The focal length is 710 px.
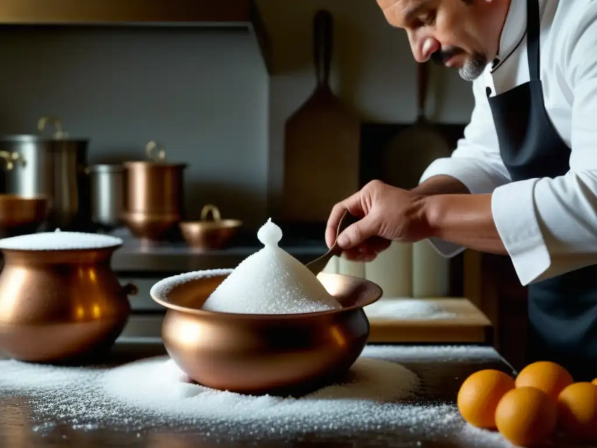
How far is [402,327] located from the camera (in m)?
1.58

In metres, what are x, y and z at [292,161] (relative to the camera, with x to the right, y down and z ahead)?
(-0.02, -0.23, 2.62)

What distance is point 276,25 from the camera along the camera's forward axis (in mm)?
2598

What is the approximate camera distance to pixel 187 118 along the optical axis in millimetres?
2676

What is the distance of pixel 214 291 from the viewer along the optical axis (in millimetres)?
952

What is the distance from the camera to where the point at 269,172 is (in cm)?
264

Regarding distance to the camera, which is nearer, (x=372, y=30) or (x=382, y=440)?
(x=382, y=440)

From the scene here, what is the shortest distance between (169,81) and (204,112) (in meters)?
0.17

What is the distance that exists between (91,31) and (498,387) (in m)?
2.30

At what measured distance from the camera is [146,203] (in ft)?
7.55

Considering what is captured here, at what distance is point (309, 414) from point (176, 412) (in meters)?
0.15

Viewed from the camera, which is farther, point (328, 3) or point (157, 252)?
point (328, 3)

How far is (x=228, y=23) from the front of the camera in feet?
7.01

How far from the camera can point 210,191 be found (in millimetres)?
2686

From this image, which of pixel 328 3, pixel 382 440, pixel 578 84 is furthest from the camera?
pixel 328 3

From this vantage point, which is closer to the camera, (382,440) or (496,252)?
(382,440)

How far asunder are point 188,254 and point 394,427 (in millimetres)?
1405

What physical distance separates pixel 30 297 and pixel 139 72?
1.84 metres

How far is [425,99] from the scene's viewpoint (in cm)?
258

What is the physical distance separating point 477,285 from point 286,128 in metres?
0.89

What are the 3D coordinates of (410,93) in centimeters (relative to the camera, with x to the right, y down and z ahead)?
(41, -48, 261)

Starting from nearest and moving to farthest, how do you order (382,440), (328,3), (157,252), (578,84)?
(382,440) → (578,84) → (157,252) → (328,3)

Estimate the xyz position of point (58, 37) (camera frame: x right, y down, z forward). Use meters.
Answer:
(-0.90, -0.70, 2.66)
